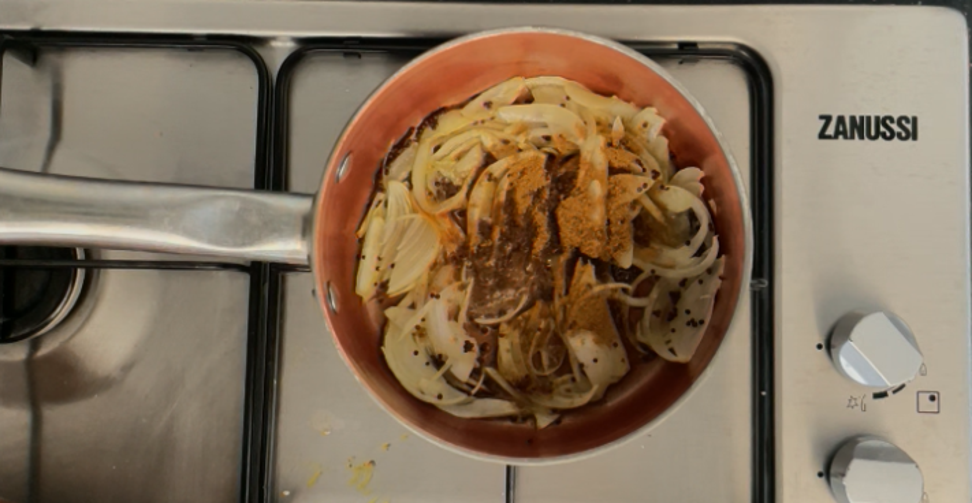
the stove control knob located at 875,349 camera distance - 356 mm
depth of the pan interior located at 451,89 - 381 mm
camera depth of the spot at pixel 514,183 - 385 mm
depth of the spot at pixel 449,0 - 388 mm
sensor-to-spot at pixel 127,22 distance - 387 mm
